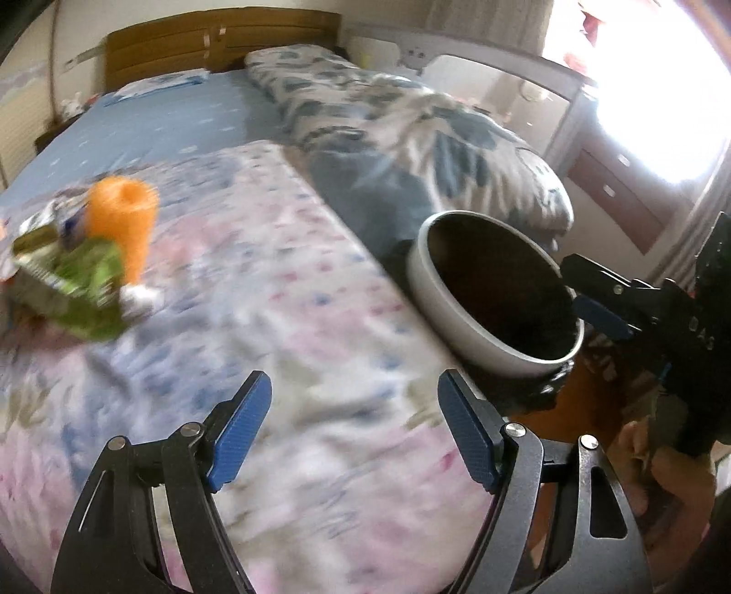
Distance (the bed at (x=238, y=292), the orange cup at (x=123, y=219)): 10.0 centimeters
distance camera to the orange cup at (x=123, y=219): 12.9 centimeters
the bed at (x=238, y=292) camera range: 19.2 centimeters
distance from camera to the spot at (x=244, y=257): 21.5 centimeters
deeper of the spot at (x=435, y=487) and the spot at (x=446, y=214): the spot at (x=446, y=214)
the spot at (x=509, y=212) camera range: 39.7 centimeters
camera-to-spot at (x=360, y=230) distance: 33.5 centimeters
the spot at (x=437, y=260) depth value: 31.5 centimeters
